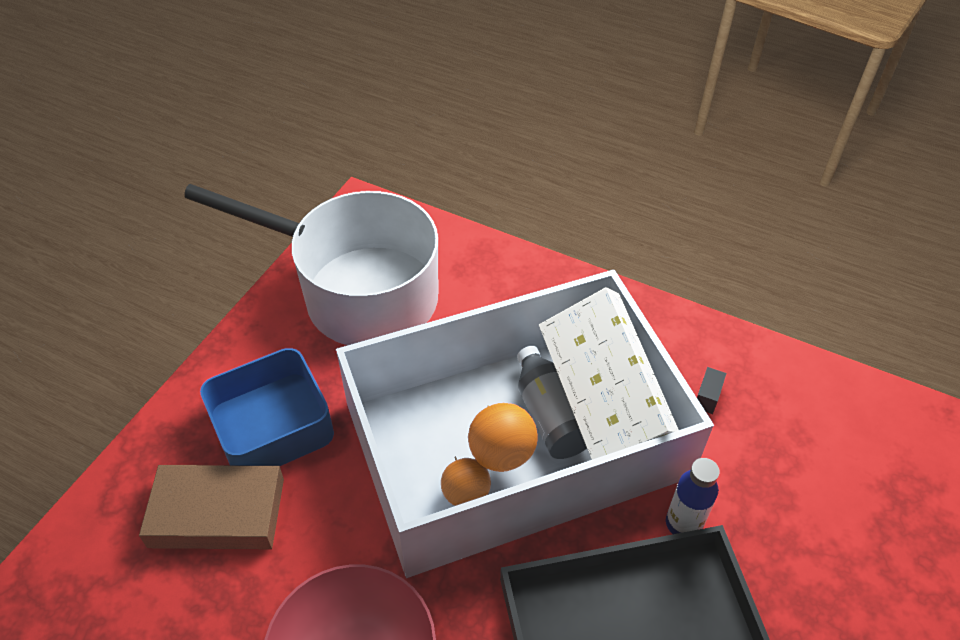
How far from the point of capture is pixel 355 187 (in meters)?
1.447

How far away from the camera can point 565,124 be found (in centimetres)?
258.0

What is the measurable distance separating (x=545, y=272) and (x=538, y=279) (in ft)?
0.059

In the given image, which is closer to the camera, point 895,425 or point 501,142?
point 895,425

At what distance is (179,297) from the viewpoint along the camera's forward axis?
2149 millimetres

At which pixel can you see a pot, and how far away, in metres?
[356,260], 1.337 metres

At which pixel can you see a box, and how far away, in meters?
[213, 507], 1.041 meters

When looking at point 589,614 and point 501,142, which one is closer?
point 589,614

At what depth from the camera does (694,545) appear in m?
1.046

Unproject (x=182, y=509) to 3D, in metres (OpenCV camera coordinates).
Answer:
(-0.351, 0.224, 1.039)

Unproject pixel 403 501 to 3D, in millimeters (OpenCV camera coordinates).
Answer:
(-94, 223, 1083)

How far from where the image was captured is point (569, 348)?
1078 millimetres

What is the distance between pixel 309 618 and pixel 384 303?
40.5 cm

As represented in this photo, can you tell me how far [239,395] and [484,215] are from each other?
1.262 meters

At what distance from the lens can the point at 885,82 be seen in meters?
2.525

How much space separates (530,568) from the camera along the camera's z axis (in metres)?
1.000

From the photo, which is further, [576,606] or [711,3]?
[711,3]

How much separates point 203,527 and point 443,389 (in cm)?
35.1

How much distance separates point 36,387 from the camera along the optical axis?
6.489 ft
